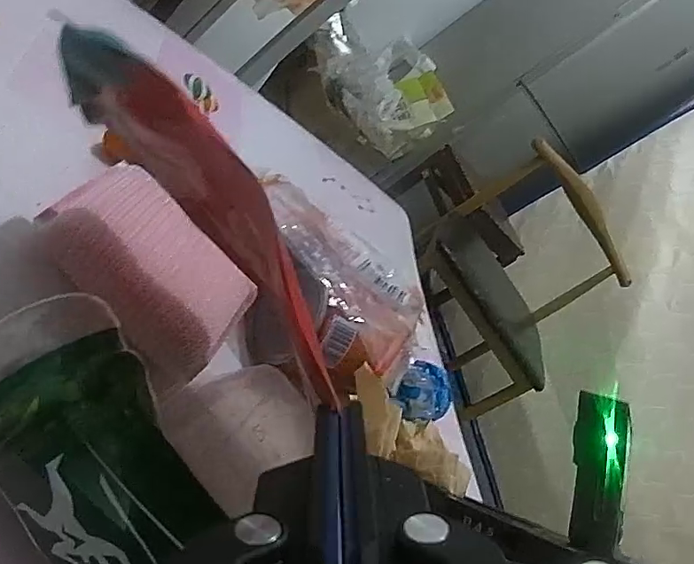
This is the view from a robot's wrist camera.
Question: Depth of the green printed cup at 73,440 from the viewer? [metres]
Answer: 0.129 m

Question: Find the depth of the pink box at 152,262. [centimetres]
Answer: 24.7 cm

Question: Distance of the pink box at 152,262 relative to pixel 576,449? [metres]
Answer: 0.234 m

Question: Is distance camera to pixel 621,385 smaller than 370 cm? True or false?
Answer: true

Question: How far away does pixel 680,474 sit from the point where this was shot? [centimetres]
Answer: 128.9 cm

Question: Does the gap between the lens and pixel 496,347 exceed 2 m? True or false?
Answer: false

